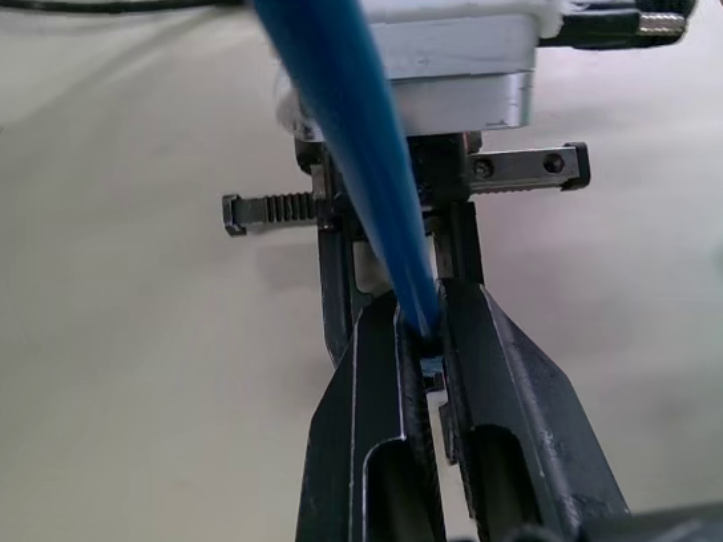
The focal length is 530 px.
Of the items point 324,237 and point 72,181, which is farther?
point 72,181

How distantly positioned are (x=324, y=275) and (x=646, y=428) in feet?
0.416

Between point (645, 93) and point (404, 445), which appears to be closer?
point (404, 445)

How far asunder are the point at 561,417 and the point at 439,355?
2.6 cm

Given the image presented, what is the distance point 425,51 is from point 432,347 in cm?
5.3

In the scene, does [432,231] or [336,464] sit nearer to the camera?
[336,464]

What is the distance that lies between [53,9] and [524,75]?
257 mm

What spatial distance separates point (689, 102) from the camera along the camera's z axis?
22.5 centimetres

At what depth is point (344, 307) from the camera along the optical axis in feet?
0.477

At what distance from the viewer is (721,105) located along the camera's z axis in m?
0.225

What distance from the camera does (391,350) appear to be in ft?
0.248

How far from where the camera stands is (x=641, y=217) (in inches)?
8.04

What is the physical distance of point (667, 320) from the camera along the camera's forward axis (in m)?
0.192

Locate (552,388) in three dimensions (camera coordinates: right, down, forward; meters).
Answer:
(0.025, 0.015, 0.067)

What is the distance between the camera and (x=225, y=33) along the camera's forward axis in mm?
253

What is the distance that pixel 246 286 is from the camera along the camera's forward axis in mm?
206

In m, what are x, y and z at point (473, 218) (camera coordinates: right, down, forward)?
(0.032, -0.015, 0.147)

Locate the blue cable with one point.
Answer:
[346, 120]
